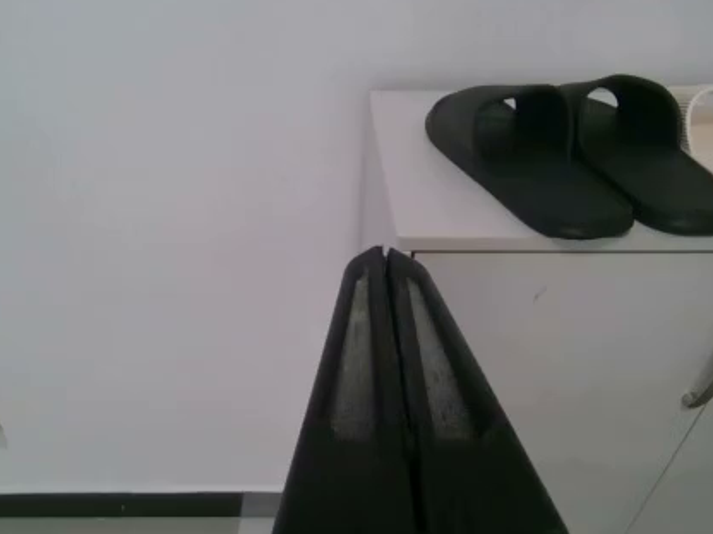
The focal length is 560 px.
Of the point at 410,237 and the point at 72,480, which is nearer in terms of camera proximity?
the point at 410,237

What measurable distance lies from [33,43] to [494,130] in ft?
1.549

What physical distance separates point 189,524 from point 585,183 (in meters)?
0.945

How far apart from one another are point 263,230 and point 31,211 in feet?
0.921

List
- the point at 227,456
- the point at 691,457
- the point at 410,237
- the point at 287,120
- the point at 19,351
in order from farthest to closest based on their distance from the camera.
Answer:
the point at 227,456 > the point at 19,351 > the point at 287,120 > the point at 691,457 > the point at 410,237

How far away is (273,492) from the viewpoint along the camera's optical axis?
0.952m

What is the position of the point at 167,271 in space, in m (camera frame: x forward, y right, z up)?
(0.730, -0.251, -0.006)

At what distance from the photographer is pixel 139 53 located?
0.583 meters

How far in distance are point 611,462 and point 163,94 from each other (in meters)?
0.592

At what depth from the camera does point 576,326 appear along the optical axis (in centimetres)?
41.1

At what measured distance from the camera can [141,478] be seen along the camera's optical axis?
38.34 inches

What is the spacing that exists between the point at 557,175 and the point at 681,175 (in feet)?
0.300

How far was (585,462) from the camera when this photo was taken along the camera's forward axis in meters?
0.525

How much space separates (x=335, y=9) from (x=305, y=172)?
7.02 inches

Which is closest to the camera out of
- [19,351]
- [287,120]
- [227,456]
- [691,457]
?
[691,457]

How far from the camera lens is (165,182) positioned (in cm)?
66.1

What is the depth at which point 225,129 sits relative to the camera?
63.4 cm

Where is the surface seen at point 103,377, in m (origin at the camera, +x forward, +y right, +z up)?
(0.829, -0.386, -0.168)

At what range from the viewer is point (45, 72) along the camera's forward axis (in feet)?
1.917

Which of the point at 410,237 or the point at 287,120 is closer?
the point at 410,237

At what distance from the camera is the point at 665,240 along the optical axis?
37.6 cm

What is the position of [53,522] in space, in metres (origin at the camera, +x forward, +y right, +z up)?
(0.996, -0.565, -0.478)

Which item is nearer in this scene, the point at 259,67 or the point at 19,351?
the point at 259,67
